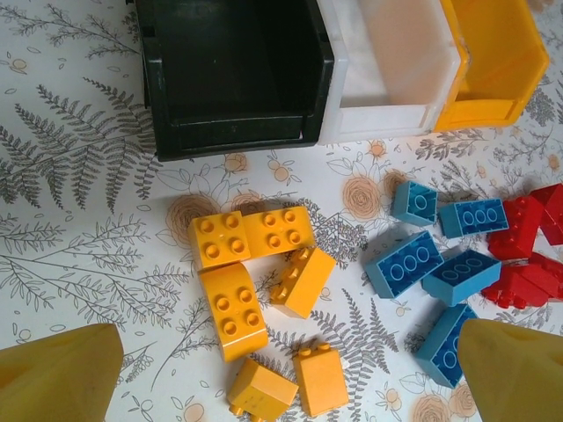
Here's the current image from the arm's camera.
If someone wants to set a spoon beside the orange-yellow brick at (227,285) on the same side as the gripper, which side, right or left, in the camera's view should they use?
1. right
2. left
Answer:
1.
If the light blue lego at (409,261) were pushed farther away from the gripper in the camera view, which side of the gripper would it end up on, right or left?
1. right
2. left
Answer:
1.
If the orange-yellow brick at (227,285) were moved to the other side of the light blue lego at (409,261), which way would it travel in the picture, right or left?
1. left
2. right
Answer:
2.
